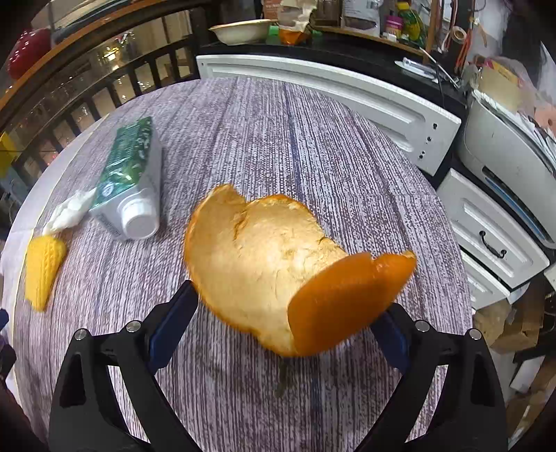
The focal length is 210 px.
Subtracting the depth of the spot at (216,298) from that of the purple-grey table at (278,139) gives twelve centimetres.
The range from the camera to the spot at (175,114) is twenty-six centimetres.
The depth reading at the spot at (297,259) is ten centimetres.
